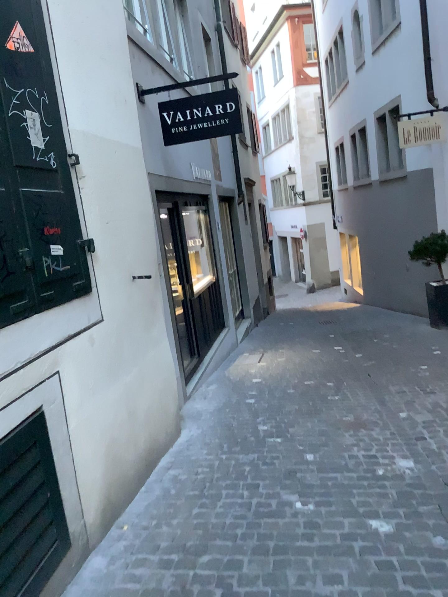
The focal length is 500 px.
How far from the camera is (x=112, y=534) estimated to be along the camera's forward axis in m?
2.43

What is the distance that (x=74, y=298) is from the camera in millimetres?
2314

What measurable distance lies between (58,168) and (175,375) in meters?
2.08

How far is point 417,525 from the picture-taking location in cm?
234

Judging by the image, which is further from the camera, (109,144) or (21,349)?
(109,144)

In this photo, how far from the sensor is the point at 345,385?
489cm

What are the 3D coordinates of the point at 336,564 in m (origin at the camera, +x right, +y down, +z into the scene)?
(0.47, 1.13, 2.07)

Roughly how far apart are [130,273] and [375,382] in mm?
2916

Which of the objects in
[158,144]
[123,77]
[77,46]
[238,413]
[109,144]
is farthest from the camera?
[158,144]

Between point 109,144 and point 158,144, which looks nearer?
point 109,144

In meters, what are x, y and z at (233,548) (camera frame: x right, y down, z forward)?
(0.05, 1.16, 2.24)

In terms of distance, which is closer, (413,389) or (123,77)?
(123,77)

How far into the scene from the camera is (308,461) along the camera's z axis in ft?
10.3

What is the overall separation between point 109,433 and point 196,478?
0.74 metres

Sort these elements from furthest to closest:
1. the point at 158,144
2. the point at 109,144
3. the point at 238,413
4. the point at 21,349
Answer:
the point at 158,144
the point at 238,413
the point at 109,144
the point at 21,349

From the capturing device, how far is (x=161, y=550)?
2262 mm

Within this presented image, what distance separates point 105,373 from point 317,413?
7.15 feet

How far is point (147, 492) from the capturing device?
287 cm

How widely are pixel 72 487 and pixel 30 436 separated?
429 mm

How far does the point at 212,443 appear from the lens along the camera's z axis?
144 inches

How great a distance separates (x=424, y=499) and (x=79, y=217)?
7.45 feet

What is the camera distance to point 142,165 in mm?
3424

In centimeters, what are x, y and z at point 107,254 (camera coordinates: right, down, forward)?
(-64, -21, 274)
